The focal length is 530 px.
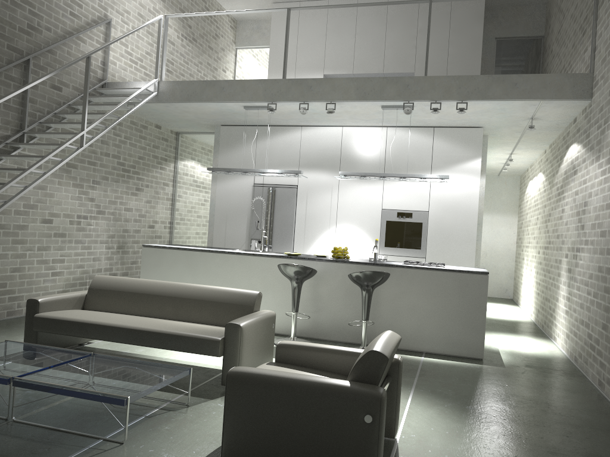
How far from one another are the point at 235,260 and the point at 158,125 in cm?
377

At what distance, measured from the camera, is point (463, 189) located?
7.76m

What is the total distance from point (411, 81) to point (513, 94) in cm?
119

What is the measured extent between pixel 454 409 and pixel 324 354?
134cm

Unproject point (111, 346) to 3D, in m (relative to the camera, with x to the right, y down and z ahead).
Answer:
(-1.96, 1.20, 5.35)

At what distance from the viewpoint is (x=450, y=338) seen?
5936 millimetres

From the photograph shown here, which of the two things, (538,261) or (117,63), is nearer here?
(117,63)

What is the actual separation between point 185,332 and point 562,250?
5310 mm

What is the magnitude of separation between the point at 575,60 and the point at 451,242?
294 cm

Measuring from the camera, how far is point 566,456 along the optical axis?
10.8ft

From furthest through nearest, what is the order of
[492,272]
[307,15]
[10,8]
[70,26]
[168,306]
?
[492,272]
[307,15]
[70,26]
[10,8]
[168,306]

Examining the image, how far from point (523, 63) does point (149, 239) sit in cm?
789

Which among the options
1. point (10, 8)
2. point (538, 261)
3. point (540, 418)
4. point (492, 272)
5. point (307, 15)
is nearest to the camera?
point (540, 418)

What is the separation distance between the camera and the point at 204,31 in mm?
10603

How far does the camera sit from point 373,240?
8.12 metres

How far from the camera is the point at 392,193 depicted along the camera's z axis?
26.4 feet

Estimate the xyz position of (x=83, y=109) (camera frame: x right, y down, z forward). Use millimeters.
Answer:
(-2578, -1388, 6138)

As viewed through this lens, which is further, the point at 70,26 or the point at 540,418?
the point at 70,26

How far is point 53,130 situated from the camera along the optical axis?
689cm

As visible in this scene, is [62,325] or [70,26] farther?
[70,26]

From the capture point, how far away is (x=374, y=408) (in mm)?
2544

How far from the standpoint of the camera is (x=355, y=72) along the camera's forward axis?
34.2 feet

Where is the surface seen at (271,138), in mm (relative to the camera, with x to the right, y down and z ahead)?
(-550, -1464, 8625)
